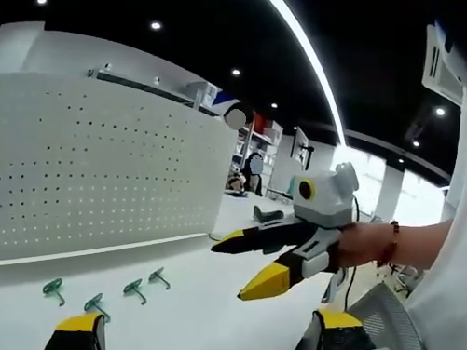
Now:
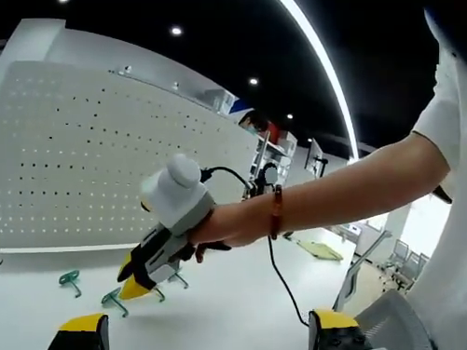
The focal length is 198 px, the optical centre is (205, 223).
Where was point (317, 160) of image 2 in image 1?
[303, 148]
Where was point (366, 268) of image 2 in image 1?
hidden
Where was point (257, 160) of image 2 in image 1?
[243, 150]
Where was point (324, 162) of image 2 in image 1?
[311, 150]
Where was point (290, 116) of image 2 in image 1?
[274, 106]
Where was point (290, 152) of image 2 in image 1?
[276, 140]
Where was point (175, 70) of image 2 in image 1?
[157, 65]
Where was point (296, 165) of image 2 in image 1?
[283, 153]
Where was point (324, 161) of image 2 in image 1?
[310, 149]
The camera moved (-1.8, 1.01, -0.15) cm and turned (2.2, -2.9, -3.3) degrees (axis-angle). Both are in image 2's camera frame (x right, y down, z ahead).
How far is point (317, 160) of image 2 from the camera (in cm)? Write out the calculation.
In image 1: (303, 148)
Lens distortion: too large to triangulate
Estimated depth ≈ 197.5 cm
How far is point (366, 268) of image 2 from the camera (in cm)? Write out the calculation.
In image 1: hidden, so can't triangulate
Estimated depth ≈ 353.5 cm
